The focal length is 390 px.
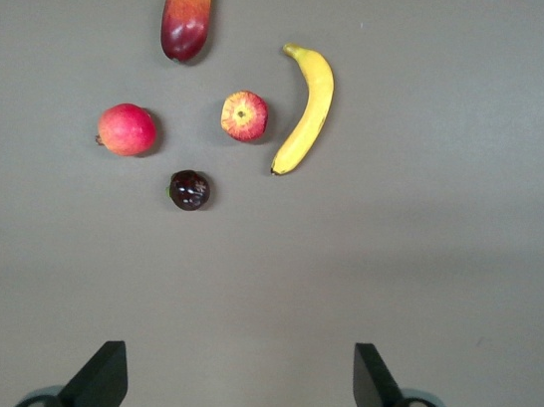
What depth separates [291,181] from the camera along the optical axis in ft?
1.976

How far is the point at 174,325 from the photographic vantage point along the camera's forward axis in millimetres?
631

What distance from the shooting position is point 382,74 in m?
0.583

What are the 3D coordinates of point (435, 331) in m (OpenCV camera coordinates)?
(0.263, 0.207, 0.616)

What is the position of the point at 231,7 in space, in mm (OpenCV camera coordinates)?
(-60, -292, 581)

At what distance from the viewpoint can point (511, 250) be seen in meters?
0.599

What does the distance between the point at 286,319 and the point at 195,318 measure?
14.9cm

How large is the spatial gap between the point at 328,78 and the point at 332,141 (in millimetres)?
94

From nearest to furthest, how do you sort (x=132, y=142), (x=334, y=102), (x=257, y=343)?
1. (x=132, y=142)
2. (x=334, y=102)
3. (x=257, y=343)

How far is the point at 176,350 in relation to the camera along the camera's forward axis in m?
0.635

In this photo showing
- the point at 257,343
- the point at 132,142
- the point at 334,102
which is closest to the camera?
the point at 132,142

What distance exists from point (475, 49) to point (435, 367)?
49.7 cm

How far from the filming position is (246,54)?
1.927ft

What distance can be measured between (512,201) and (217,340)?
51.4 centimetres

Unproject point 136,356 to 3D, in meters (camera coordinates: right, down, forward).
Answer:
(-0.229, 0.261, 0.639)

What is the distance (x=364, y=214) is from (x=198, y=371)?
0.379 meters

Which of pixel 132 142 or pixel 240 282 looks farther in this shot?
pixel 240 282

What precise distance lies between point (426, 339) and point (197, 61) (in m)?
0.568

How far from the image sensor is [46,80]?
1.966ft

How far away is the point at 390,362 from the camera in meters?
0.624

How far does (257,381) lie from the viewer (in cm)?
63.5

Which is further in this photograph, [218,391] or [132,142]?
[218,391]

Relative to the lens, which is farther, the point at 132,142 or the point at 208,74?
the point at 208,74
